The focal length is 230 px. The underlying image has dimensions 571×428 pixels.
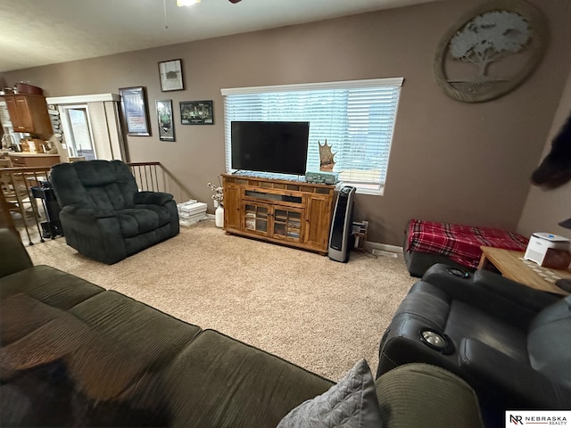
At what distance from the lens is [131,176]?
10.4 feet

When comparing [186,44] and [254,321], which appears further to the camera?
[186,44]

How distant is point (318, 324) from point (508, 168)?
95.9 inches

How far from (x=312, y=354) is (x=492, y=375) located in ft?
3.08

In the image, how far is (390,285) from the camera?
7.29 ft

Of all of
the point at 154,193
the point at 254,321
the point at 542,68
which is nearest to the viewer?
the point at 254,321

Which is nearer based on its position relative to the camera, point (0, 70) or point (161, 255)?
point (161, 255)

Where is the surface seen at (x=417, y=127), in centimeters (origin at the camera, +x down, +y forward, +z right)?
(-95, 253, 145)

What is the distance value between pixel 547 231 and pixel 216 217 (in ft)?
12.0

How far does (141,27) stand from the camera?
2.94 metres

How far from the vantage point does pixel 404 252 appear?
268 cm

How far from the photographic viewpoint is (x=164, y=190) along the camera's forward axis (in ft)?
14.0

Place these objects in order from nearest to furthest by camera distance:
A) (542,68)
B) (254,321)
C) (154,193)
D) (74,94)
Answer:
(254,321)
(542,68)
(154,193)
(74,94)

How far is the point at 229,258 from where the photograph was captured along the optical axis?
267 centimetres

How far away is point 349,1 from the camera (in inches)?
88.7

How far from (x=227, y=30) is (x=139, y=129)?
2.32 m

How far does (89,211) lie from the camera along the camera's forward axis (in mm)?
2324

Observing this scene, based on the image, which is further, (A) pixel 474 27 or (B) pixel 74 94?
(B) pixel 74 94

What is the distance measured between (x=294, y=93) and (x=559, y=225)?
281 centimetres

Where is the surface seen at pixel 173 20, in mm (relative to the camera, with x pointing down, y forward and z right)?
(-2281, 2721, -1316)

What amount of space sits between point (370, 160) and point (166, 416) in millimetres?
2838

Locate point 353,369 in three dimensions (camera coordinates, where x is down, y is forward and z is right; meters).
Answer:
(0.39, 0.58, 0.17)

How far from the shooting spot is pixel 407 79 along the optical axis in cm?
245
